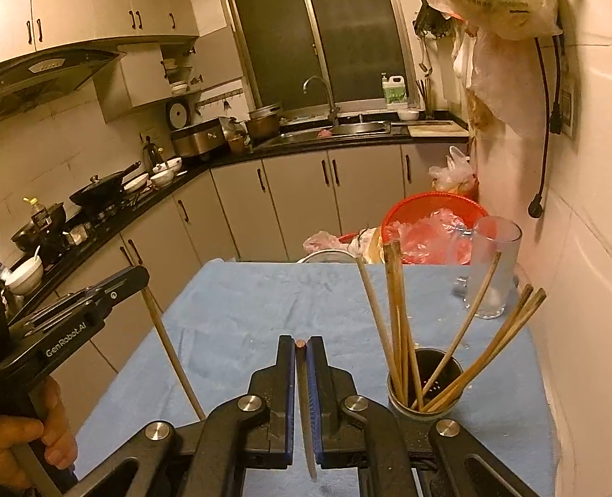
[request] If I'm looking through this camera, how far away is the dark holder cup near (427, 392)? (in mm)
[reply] About 279 millimetres.
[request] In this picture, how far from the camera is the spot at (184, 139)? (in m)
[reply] About 1.534 metres.
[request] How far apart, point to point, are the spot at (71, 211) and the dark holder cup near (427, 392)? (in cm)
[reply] About 176.9 centimetres.
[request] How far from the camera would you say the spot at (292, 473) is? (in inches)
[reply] About 10.7 inches.
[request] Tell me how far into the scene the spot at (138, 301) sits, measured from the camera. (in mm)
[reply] About 1155 millimetres.
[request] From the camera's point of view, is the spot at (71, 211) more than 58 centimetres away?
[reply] Yes.
